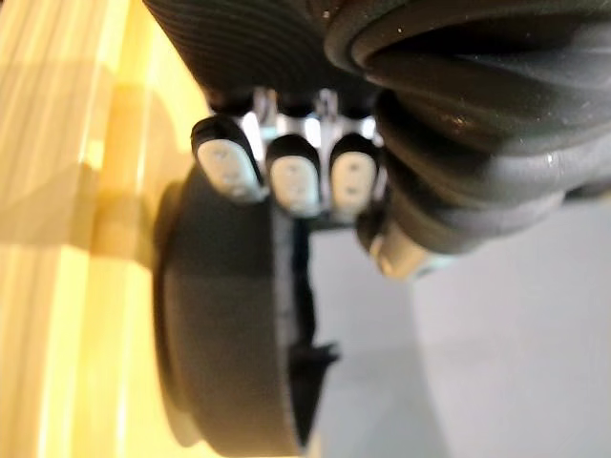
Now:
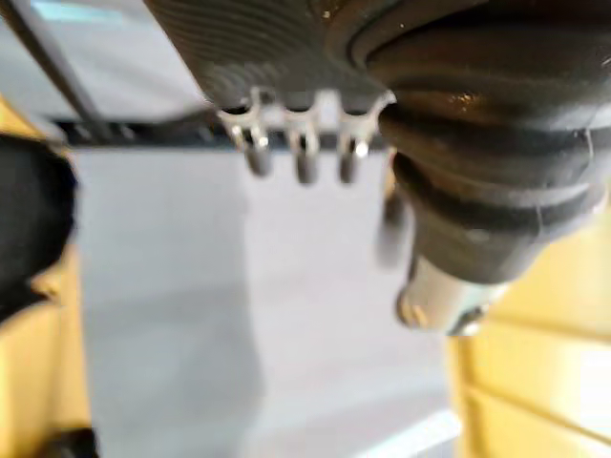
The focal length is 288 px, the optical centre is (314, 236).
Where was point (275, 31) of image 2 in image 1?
on the gripper
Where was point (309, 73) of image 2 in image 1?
on the gripper
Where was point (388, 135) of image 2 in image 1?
on the gripper
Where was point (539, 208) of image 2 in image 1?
moved
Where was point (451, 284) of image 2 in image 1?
on the gripper
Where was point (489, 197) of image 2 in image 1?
on the gripper
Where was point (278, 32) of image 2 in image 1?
on the gripper
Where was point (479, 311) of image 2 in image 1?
on the gripper
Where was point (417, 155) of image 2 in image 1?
on the gripper
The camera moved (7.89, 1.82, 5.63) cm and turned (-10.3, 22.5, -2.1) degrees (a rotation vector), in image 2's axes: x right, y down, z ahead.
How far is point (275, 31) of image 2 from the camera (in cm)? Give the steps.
Same point in image 1: it moves with the camera, so can't triangulate
Depth: about 7.2 cm
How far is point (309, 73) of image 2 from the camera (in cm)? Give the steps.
Same point in image 1: it moves with the camera, so can't triangulate
Depth: about 8.7 cm
